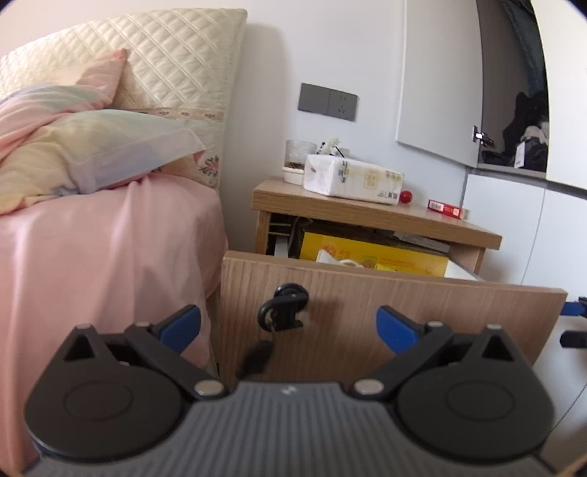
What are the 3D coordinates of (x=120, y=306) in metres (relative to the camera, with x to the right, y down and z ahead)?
(-0.107, 0.039, 0.142)

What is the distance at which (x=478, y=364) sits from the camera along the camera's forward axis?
60mm

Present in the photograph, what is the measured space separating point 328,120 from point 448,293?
0.698 metres

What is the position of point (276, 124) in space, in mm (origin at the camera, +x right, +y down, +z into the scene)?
(-44, -341, 718)

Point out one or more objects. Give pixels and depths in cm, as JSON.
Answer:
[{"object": "bedside stand", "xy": [366, 217], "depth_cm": 33.5}, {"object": "bed", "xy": [106, 249], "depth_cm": 16.3}, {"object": "yellow box", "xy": [371, 255], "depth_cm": 40.9}]

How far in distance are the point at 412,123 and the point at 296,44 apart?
0.431 metres

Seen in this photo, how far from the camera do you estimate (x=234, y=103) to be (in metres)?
0.682

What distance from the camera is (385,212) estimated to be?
335mm

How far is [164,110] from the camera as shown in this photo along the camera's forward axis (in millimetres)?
533

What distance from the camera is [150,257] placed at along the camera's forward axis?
20.6cm

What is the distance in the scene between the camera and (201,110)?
21.92 inches

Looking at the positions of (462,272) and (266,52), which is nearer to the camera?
(462,272)

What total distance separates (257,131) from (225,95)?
15.7cm

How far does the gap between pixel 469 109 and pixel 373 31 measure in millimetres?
433

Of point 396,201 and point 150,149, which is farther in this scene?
point 396,201

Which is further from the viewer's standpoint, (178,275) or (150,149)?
(150,149)

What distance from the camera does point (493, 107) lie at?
2.382 feet

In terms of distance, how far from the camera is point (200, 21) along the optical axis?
0.492 m
